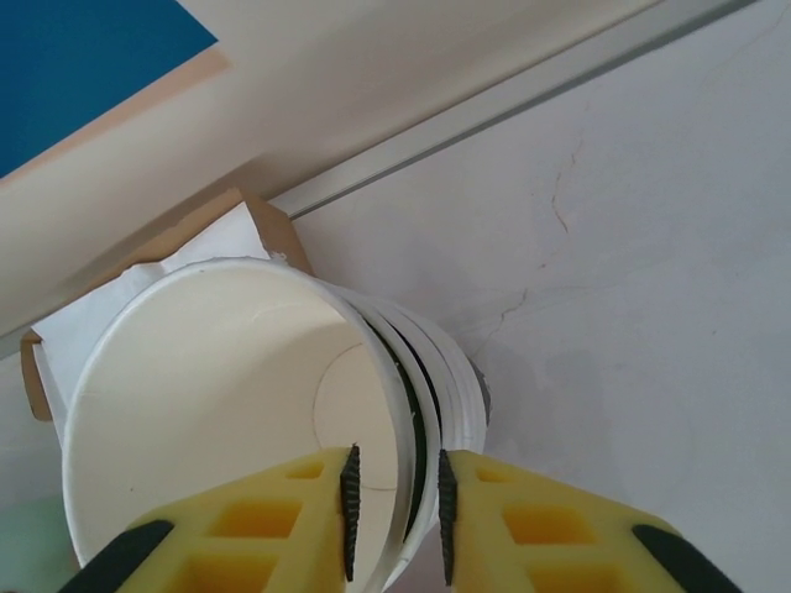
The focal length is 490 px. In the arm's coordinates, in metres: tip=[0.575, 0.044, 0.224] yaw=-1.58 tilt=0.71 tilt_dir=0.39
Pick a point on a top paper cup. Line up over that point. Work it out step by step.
Top paper cup: at (223, 407)
Spot straight below the gripper: (403, 468)
Offset right in the picture ≈ -0.070 m
Offset up in the picture ≈ 0.009 m
Picture right, in the arm's axes = (cos(yaw), sin(yaw)) = (cos(-1.58), sin(-1.58)) = (-0.009, -1.000)
Picture up, in the arm's axes = (-sin(yaw), cos(yaw)) = (1.000, -0.009)
Move = offset right · picture right + offset up · picture up = -0.070 · (-0.009, -1.000) + 0.009 · (1.000, -0.009) = (0.010, 0.070) m
Goal = tip + move = (0.575, 0.044) + (0.010, 0.070) = (0.585, 0.114) m
Length of the move = √(0.010² + 0.070²) = 0.071 m
Lined up to begin with (within 0.02 m)? 0.071 ≥ 0.02, so no
